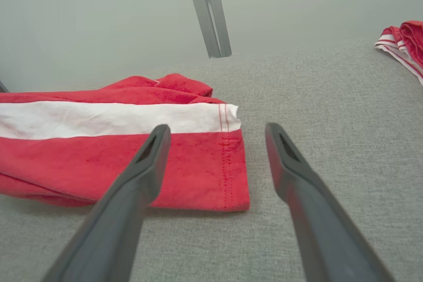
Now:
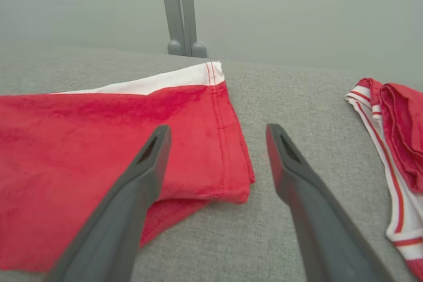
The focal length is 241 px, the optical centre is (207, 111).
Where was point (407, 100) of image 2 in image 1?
[421, 26]
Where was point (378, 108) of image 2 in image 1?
[401, 42]
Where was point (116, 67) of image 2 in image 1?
[186, 68]
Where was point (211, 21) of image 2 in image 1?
[242, 34]
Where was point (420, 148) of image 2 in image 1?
out of view
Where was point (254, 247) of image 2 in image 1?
[332, 133]
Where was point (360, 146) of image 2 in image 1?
[395, 71]
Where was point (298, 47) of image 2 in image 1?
[324, 39]
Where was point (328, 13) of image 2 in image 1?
[344, 4]
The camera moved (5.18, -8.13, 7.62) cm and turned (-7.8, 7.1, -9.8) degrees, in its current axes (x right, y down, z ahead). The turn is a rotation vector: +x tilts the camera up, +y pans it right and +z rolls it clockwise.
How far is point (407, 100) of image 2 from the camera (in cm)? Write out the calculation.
Match in image 1: (421, 26)
Lens distortion: too large to triangulate
Estimated depth ≈ 19.5 cm
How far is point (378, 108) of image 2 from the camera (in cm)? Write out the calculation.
Match in image 1: (401, 42)
Lens distortion: too large to triangulate
Estimated depth ≈ 22.0 cm
